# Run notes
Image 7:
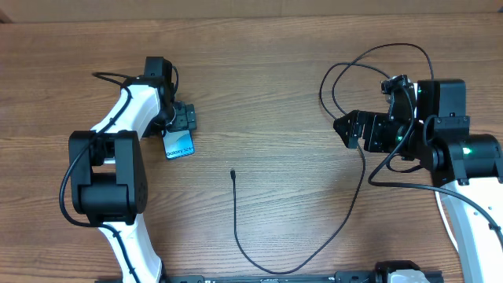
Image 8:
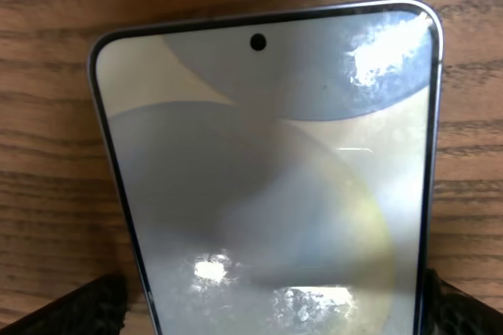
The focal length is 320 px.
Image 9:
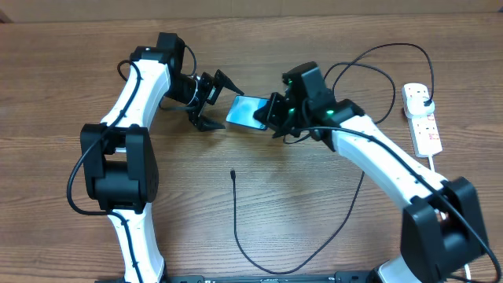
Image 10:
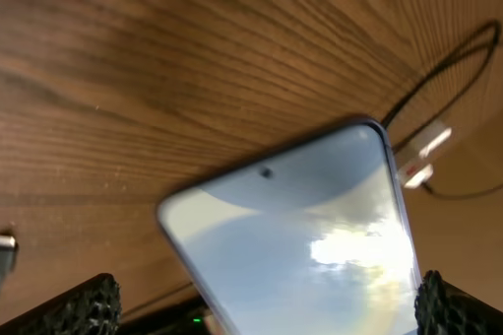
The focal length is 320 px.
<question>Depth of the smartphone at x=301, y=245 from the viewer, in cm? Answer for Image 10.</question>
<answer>It's roughly 11.0 cm from the lens.</answer>
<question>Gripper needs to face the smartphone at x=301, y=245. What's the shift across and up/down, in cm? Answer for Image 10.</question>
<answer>Move 1.1 cm right and 0.3 cm up.</answer>
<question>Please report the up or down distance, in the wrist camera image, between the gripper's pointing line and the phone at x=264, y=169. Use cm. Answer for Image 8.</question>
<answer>Target offset 4.0 cm up.</answer>
